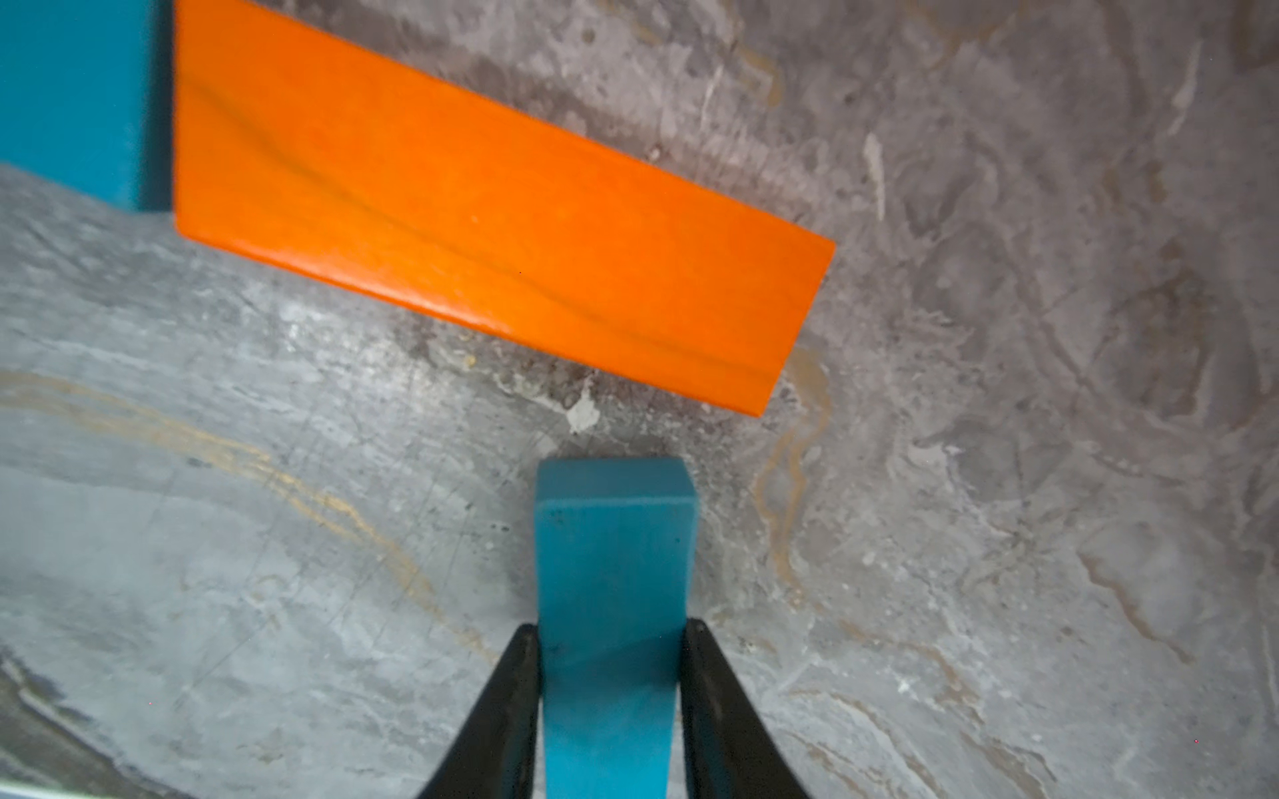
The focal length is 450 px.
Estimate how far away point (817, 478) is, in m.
0.098
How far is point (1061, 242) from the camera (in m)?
0.083
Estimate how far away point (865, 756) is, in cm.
12.9
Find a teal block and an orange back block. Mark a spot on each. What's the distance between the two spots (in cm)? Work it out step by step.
Teal block: pixel (615, 546), depth ≈ 7.7 cm
Orange back block: pixel (483, 207), depth ≈ 6.8 cm
Gap in the image plane ≈ 5.5 cm
Depth gap = 7.7 − 6.8 = 0.9 cm
Total distance = √(gap in the image plane² + depth gap²) = √(5.5² + 0.9²) = 5.6 cm
